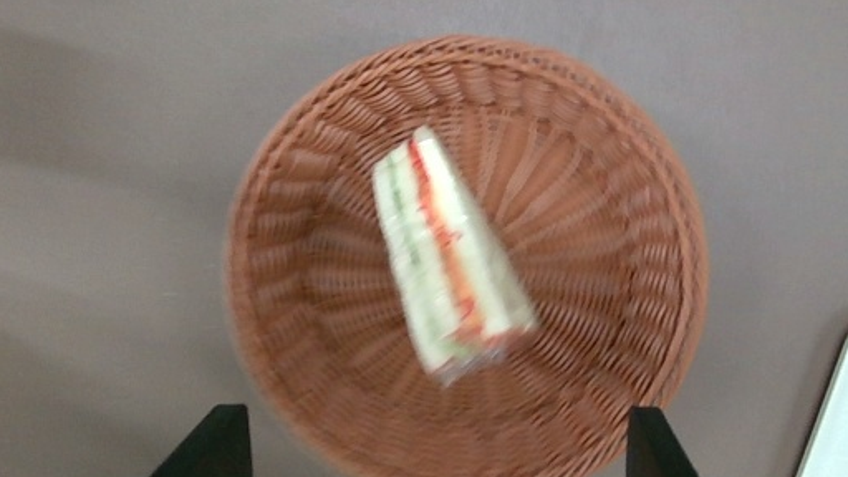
The distance from the basket at (620, 186) to the sandwich at (446, 260) is 14 cm.
Relative to the camera, the sandwich sits at a depth of 34 cm.
A gripper closing on the sandwich needs an opening of about 6 cm.
